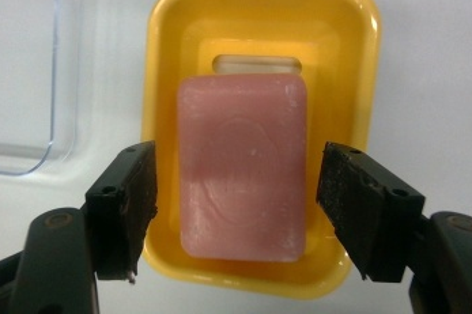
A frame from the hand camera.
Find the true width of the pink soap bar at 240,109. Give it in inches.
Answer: The pink soap bar at 240,109: about 2.0 in.
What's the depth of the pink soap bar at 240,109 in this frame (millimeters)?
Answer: Depth: 116 mm.
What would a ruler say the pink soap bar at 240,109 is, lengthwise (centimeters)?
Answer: About 7.5 cm, I think.
